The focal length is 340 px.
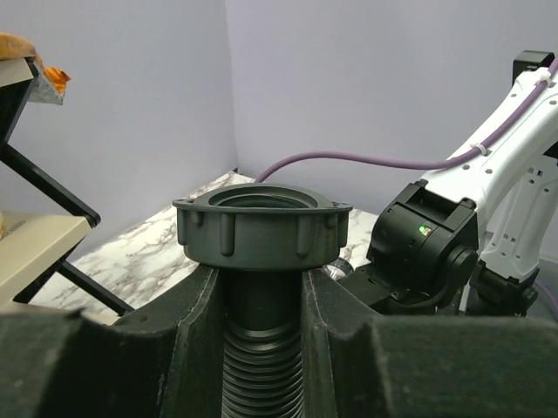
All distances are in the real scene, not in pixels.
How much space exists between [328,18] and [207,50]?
1.081 feet

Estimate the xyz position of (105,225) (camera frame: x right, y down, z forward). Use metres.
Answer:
(-0.415, 0.028, 0.798)

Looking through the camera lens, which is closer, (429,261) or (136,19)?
(429,261)

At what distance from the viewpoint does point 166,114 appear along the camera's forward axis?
85.7 centimetres

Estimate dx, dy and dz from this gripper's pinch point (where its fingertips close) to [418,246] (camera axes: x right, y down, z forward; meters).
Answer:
(0.121, 0.009, 0.133)

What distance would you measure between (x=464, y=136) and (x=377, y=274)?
57.6 centimetres

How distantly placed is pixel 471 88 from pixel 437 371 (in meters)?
0.817

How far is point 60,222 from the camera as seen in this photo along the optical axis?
45.8 centimetres

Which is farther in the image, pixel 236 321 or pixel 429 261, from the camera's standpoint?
pixel 429 261

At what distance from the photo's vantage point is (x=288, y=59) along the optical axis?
2.941 ft

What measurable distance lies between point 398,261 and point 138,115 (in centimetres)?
70.9

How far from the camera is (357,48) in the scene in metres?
0.791

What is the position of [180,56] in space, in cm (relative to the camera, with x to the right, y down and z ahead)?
(-24.9, -39.0, 84.2)

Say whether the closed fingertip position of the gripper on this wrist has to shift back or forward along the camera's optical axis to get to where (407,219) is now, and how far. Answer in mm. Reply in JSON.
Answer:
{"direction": "forward", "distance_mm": 149}

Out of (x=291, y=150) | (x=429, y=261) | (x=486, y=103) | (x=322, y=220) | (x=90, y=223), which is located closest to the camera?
(x=322, y=220)

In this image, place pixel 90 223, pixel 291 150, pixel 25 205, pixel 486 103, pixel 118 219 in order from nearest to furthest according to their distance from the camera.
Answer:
pixel 90 223 → pixel 25 205 → pixel 486 103 → pixel 118 219 → pixel 291 150

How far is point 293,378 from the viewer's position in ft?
0.420

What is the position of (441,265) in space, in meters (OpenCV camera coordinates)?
(0.131, 0.042, 0.276)

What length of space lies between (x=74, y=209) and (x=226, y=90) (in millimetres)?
657

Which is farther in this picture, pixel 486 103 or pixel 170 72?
pixel 170 72

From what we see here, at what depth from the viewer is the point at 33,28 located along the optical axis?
22.47 inches

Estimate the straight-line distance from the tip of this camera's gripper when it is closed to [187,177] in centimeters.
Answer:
88.5

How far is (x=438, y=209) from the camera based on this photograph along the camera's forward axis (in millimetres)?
300

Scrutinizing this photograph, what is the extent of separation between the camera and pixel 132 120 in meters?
0.780

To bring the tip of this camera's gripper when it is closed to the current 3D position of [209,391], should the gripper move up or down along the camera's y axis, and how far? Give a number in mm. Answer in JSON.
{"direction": "down", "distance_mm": 31}

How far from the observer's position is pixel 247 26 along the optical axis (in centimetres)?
91.2

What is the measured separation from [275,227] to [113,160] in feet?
2.531
